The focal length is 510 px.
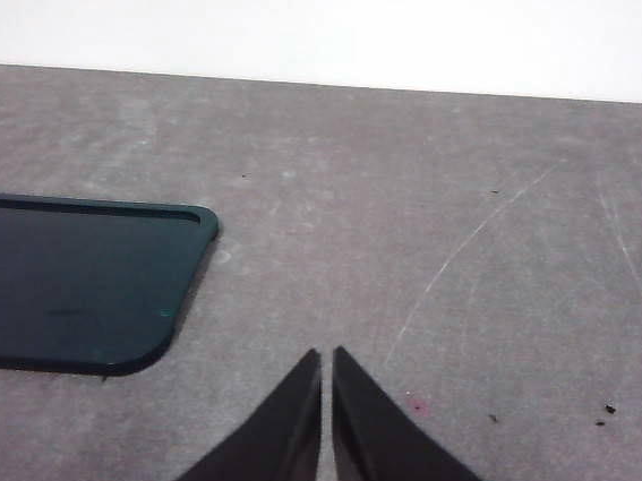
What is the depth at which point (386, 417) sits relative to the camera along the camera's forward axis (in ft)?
0.288

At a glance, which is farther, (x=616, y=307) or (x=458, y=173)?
(x=458, y=173)

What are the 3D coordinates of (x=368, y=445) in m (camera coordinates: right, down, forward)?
(0.007, 0.032, 0.079)

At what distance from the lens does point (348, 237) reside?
0.382 metres

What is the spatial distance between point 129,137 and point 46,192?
123 mm

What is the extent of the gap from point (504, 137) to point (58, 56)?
0.583 metres

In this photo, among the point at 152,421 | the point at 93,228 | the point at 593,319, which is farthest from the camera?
the point at 93,228

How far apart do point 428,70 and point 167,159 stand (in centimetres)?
37.3

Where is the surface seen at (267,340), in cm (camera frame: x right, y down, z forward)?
(-3.0, 5.6, 28.8)

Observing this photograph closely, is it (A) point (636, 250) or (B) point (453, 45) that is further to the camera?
(B) point (453, 45)

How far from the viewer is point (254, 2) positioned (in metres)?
0.639

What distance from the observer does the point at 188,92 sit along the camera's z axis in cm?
63.8

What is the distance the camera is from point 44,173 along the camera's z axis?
0.442 meters

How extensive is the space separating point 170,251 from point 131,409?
12.7cm

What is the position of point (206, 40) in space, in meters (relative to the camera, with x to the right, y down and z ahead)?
(-0.148, -0.260, 0.666)

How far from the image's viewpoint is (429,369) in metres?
0.276

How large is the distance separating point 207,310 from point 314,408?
0.717 feet

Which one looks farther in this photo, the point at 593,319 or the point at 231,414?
the point at 593,319

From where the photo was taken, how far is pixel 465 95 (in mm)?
683

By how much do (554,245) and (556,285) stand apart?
5.4 cm

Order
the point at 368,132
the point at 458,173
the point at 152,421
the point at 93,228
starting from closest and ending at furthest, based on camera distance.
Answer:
the point at 152,421 → the point at 93,228 → the point at 458,173 → the point at 368,132

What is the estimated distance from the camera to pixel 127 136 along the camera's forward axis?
20.35 inches

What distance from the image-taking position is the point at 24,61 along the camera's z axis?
0.696 metres
